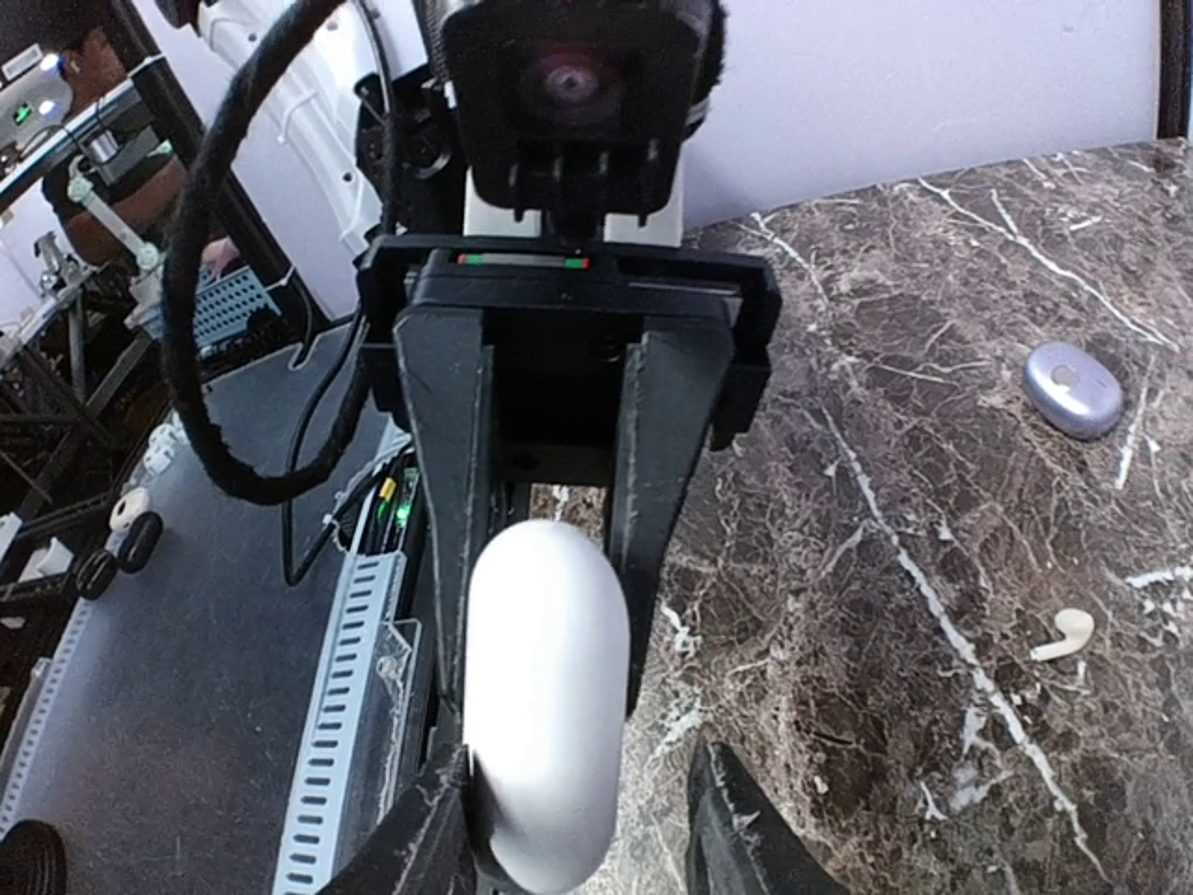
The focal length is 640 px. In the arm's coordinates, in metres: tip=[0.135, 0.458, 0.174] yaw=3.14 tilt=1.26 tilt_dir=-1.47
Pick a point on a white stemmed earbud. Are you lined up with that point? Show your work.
White stemmed earbud: at (1074, 623)
Going straight down, the gripper lands at: (581, 773)
Offset right in the image ≈ 0.167 m
Offset up in the image ≈ 0.066 m
Image right, in the arm's axes = (cos(yaw), sin(yaw)) = (cos(3.14), sin(3.14)) = (-1.000, 0.002)
Image up, in the arm's axes = (-sin(yaw), cos(yaw)) = (-0.002, -1.000)
Move = offset right × image right + offset up × image up = 0.167 × (-1.000, 0.002) + 0.066 × (-0.002, -1.000) = (-0.167, -0.066) m
New position = tip + move = (0.135, 0.458) + (-0.167, -0.066) = (-0.032, 0.392) m
Distance to move = √((-0.167)² + (-0.066)²) = 0.180 m
Lined up (within 0.02 m)? 0.180 ≥ 0.02, so no
